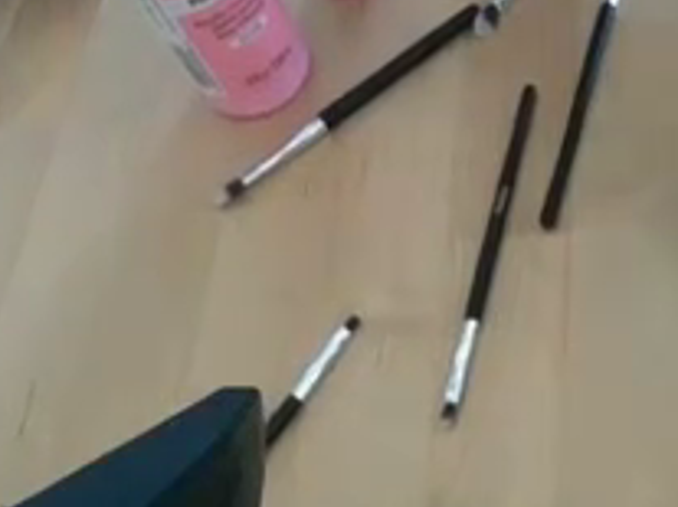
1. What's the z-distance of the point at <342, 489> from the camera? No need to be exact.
Approximately 14 inches
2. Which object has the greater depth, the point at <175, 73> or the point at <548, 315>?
The point at <175, 73>
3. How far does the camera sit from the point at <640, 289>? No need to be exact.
Approximately 14 inches
